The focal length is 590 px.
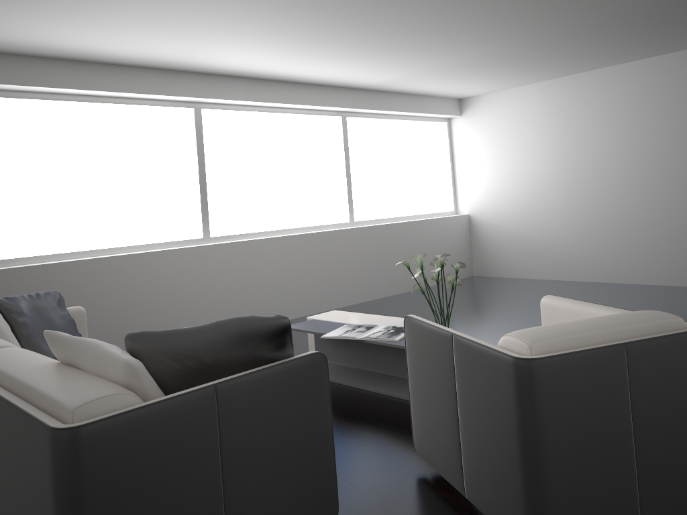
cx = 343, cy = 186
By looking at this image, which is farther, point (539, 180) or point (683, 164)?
point (539, 180)

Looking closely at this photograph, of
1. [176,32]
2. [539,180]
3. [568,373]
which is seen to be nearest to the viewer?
[568,373]

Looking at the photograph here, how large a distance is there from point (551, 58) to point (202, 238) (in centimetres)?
401

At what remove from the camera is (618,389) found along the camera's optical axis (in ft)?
6.10

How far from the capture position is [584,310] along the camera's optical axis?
2.53 metres

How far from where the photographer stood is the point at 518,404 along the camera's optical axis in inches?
71.1

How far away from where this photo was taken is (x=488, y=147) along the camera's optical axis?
805 cm

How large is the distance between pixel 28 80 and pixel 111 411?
3807mm

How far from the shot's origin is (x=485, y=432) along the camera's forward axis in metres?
1.99

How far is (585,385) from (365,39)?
3616 millimetres

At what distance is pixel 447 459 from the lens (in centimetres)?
229

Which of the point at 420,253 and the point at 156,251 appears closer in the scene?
the point at 156,251

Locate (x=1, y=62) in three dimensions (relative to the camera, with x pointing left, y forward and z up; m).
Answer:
(2.60, 4.50, 0.94)

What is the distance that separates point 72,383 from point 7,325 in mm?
1519

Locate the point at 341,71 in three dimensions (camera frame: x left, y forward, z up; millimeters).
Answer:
(17, 6000, 1171)

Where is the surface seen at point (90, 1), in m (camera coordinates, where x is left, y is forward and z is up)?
(1.53, 3.57, 1.12)

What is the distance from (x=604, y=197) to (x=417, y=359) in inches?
205

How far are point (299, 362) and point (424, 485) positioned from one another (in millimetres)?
875

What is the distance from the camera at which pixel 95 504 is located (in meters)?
1.50

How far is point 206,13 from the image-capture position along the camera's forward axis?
3936 mm

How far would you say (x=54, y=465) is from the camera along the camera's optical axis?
1.49m

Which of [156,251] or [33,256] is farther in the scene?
[156,251]

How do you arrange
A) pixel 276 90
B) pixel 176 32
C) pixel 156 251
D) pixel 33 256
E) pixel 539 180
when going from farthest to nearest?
1. pixel 539 180
2. pixel 276 90
3. pixel 156 251
4. pixel 33 256
5. pixel 176 32
